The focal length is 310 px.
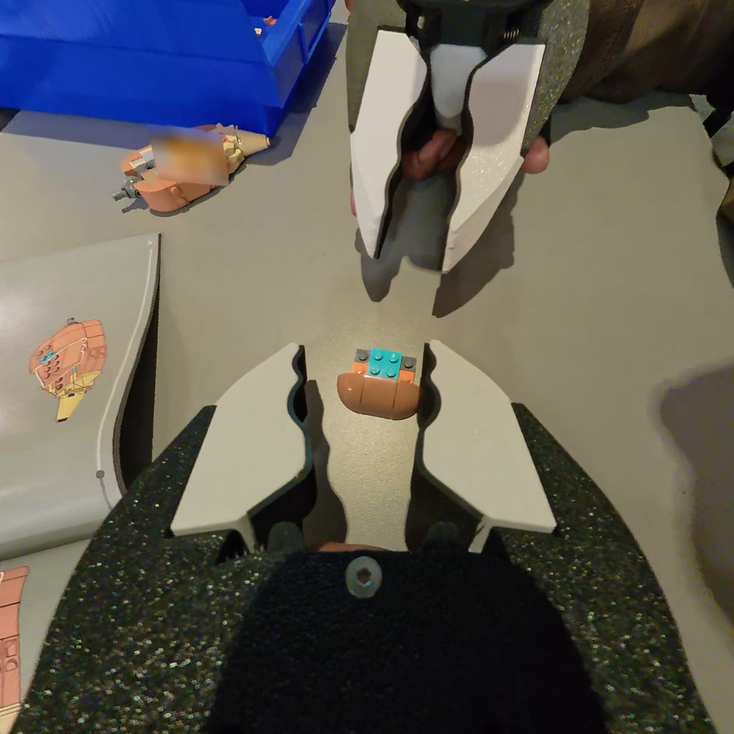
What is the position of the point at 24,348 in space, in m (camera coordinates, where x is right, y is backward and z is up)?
(-0.184, -0.166, 0.010)

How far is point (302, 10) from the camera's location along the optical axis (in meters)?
0.224

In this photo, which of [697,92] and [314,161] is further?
[697,92]

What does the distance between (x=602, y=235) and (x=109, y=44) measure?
0.346m

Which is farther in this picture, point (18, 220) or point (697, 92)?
point (697, 92)

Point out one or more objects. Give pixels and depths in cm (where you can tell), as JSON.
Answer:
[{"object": "partly built brown model", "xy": [171, 190]}, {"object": "lego sub-assembly", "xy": [379, 383], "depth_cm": 15.0}, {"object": "grey table", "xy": [576, 357], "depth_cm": 17.0}, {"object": "blue bin", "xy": [159, 59], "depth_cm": 20.4}, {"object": "instruction booklet", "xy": [79, 397], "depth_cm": 14.2}]

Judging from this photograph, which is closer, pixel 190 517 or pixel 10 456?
pixel 190 517

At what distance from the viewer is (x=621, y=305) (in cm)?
18.2

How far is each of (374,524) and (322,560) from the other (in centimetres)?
9.6

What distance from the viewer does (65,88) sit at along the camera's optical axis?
0.781ft

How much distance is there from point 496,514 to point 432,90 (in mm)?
199

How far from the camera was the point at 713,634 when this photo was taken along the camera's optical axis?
4.80 inches

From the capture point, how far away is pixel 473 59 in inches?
5.71

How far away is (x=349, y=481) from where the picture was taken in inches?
5.77

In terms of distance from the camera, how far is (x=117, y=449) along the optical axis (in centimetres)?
13.0

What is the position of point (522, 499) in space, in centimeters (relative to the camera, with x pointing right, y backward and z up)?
(3.3, -6.5, -2.8)

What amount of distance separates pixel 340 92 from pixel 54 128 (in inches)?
9.50

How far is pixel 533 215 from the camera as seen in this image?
0.211 meters
